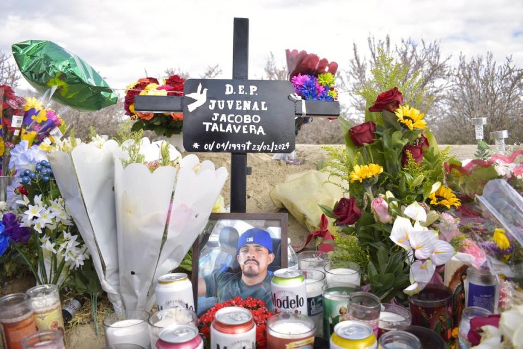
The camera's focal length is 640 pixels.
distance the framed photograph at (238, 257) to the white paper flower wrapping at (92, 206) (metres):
0.32
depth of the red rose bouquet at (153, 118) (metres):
2.27
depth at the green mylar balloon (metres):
1.78
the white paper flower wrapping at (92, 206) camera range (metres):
1.30
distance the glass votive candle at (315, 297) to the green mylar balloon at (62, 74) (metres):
0.99
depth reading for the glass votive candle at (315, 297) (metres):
1.25
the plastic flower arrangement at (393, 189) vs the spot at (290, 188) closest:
plastic flower arrangement at (393, 189)
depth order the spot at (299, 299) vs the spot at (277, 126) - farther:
spot at (277, 126)
